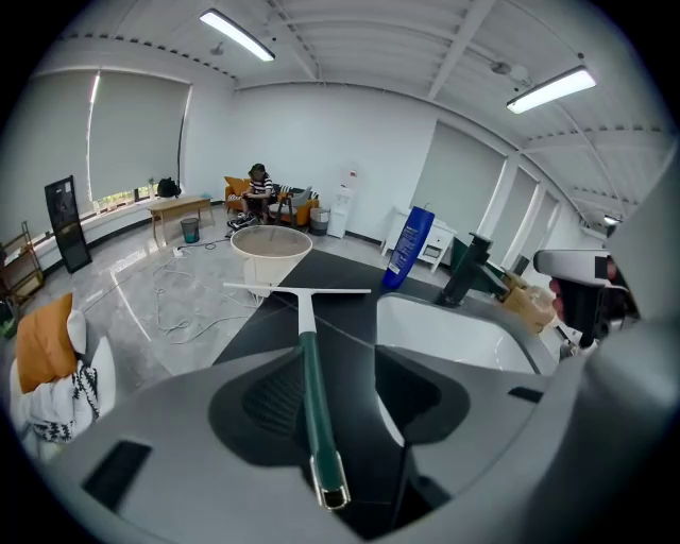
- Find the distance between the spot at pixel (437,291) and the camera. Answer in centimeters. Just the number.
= 39
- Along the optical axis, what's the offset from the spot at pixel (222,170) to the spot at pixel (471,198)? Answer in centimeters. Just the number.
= -39
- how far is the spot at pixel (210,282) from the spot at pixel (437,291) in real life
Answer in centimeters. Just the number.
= 155
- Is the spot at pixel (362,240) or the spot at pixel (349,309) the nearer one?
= spot at pixel (349,309)
